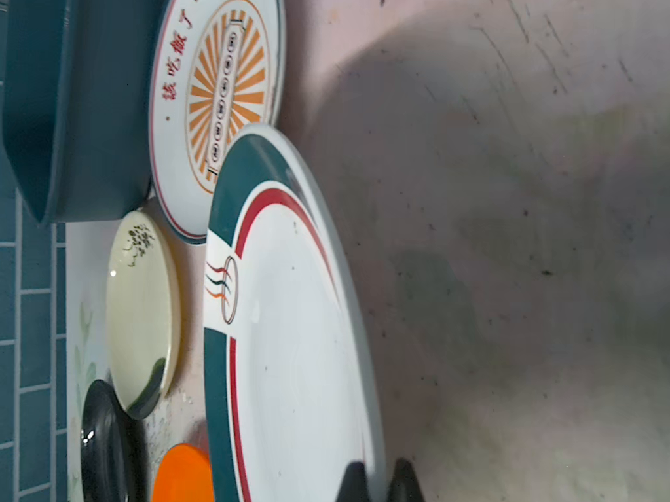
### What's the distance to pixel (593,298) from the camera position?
12.2cm

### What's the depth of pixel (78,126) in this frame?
32.9cm

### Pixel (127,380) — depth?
39.9cm

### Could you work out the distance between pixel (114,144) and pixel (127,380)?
18.5cm

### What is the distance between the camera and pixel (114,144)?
35.3cm

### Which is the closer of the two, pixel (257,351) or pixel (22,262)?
pixel (257,351)

